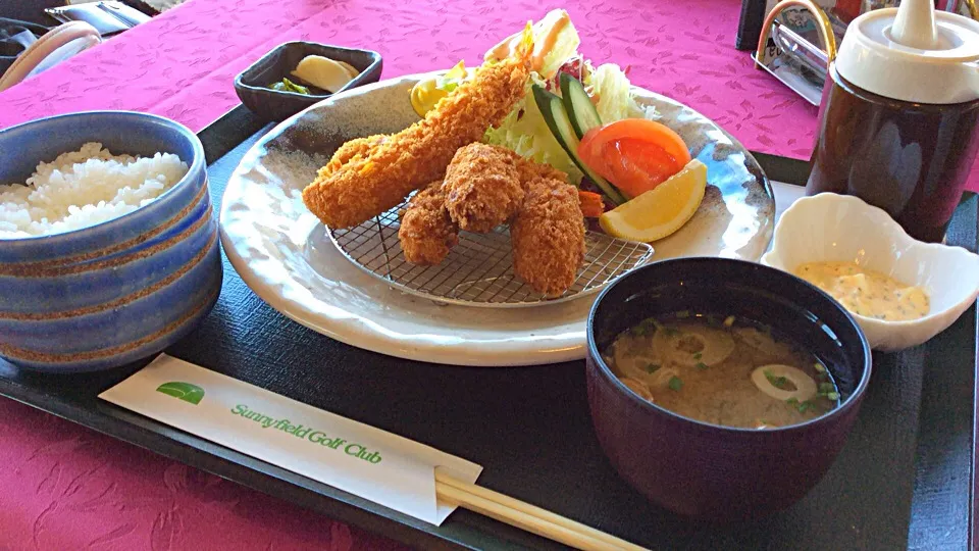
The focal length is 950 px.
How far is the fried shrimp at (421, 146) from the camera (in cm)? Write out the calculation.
Endpoints: (309, 211), (531, 68)
True size ≈ 15.9 cm
Apparent size = sqrt((531 - 309)^2 + (211 - 68)^2) = 264 px
Depth = focal length * true size / apparent size = 950 * 15.9 / 264 = 57.2 cm
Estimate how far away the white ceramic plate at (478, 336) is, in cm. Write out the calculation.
Endpoints: (220, 201), (774, 228)
True size ≈ 31.2 cm
Apparent size = sqrt((774 - 220)^2 + (228 - 201)^2) = 555 px
Depth = focal length * true size / apparent size = 950 * 31.2 / 555 = 53.4 cm
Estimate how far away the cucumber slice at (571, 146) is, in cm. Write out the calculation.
Endpoints: (536, 83), (610, 202)
True size ≈ 9.3 cm
Apparent size = sqrt((610 - 536)^2 + (202 - 83)^2) = 140 px
Depth = focal length * true size / apparent size = 950 * 9.3 / 140 = 63.1 cm
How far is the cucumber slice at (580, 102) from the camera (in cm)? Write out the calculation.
Endpoints: (562, 71), (589, 132)
True size ≈ 4.5 cm
Apparent size = sqrt((589 - 562)^2 + (132 - 71)^2) = 67 px
Depth = focal length * true size / apparent size = 950 * 4.5 / 67 = 63.8 cm
